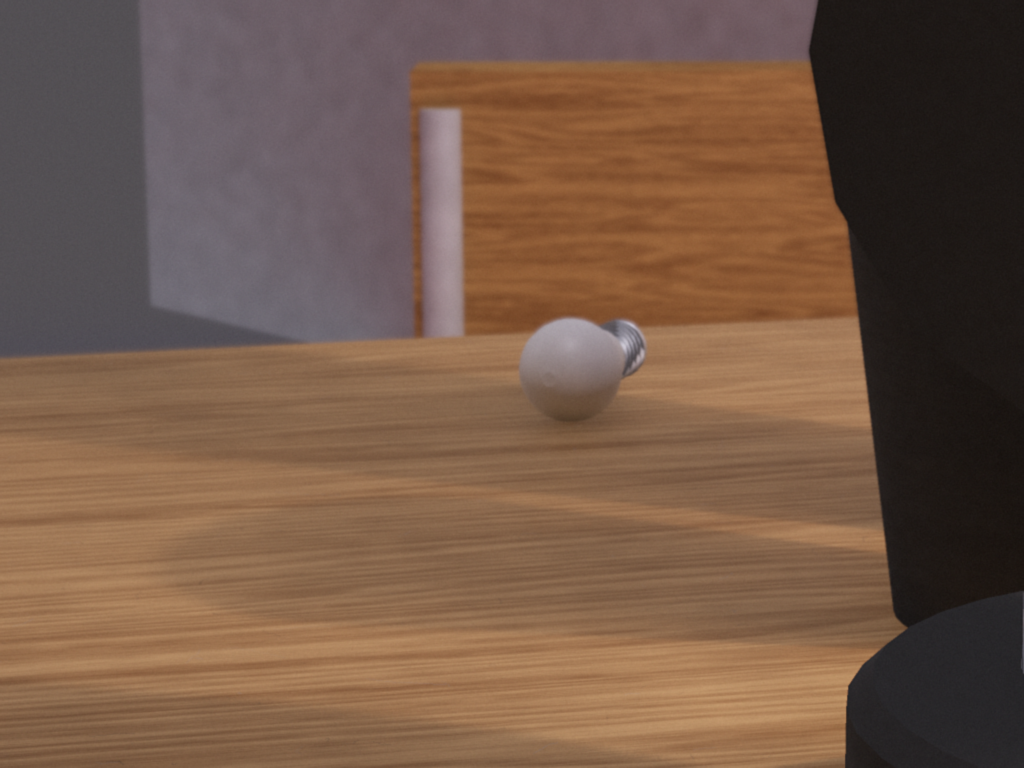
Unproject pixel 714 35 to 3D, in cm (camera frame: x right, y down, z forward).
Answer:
(32.4, -55.8, 434.1)

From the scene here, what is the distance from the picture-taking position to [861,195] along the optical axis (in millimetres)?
384

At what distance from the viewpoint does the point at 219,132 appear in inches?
214.45

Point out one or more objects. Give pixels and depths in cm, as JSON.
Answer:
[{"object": "bulb", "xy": [579, 366], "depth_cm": 73.8}]

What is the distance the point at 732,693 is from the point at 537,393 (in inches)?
9.15

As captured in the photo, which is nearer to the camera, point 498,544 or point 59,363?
point 498,544

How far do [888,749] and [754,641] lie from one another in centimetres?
15.9

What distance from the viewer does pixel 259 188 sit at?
17.612 feet

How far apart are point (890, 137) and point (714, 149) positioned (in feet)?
4.71

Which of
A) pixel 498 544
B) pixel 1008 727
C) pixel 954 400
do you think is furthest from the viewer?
pixel 498 544

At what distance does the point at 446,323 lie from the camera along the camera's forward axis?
6.016 ft

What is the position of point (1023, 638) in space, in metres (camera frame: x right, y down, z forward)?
(0.079, 0.039, 0.419)

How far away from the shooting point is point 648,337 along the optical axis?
873 mm

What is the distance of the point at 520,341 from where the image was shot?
86.8cm

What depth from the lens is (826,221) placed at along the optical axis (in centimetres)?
181.2

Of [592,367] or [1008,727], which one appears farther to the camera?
[592,367]

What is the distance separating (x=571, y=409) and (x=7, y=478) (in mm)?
154

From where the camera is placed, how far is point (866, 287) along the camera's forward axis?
546 mm
